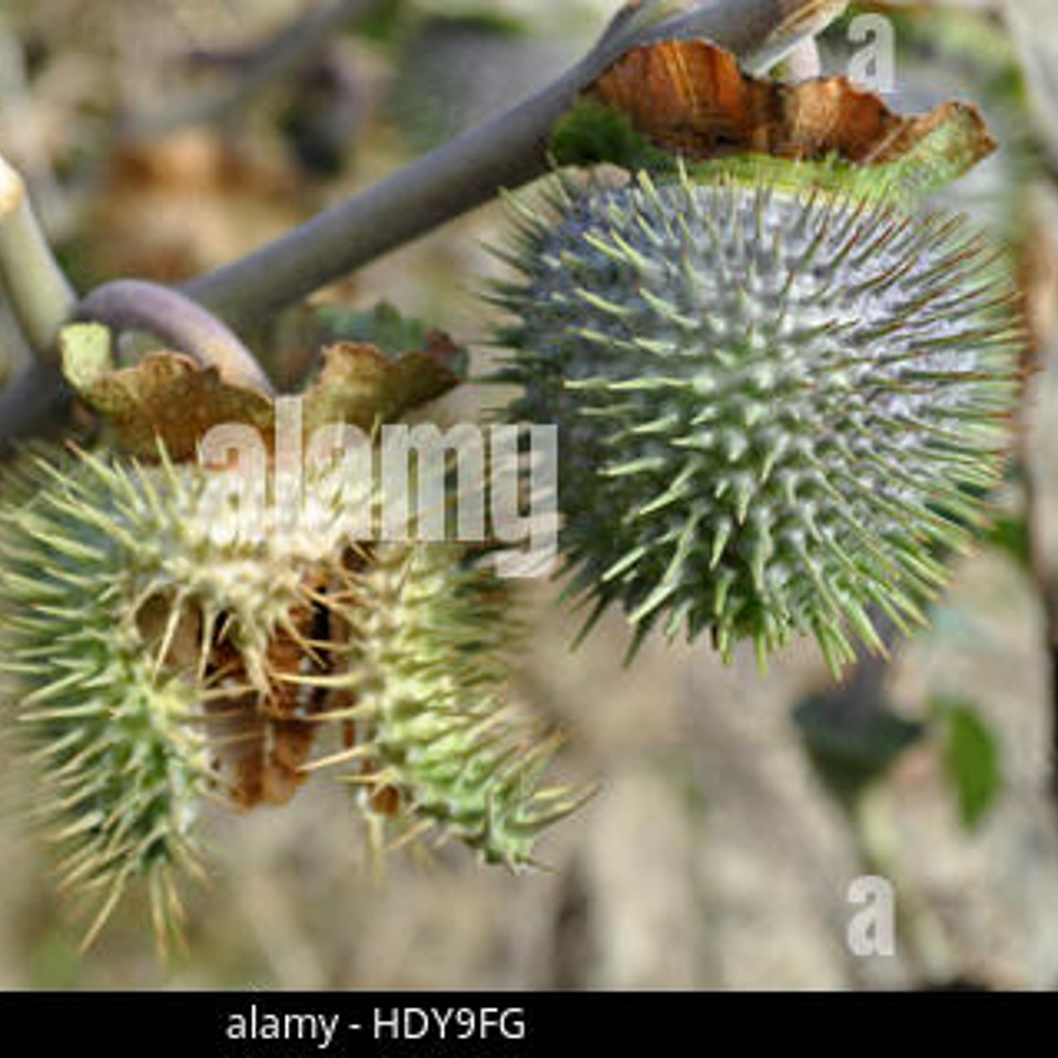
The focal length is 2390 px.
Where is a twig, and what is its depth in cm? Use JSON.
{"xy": [14, 240], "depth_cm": 18.3}
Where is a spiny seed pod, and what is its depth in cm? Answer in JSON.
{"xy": [243, 664], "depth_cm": 18.5}
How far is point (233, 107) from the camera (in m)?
0.374
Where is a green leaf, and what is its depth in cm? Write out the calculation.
Pixel: (970, 761)
Opposite edges: (956, 701), (983, 820)
Size in pixels = sqrt((983 - 956)**2 + (820 - 701)**2) = 122 px
True size ~ 1.5 cm
Distance from the camera = focal length * true size / size in pixels = 2390 * 1.5 / 122 = 29.4 cm
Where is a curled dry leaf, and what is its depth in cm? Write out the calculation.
Pixel: (781, 117)
Opposite edges: (592, 84), (993, 150)
Size in pixels = sqrt((993 - 592)**2 + (150 - 84)**2) = 406 px
True size ~ 2.9 cm
Distance from the camera = focal length * true size / size in pixels = 2390 * 2.9 / 406 = 17.1 cm
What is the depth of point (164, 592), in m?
0.179
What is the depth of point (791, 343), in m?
0.170
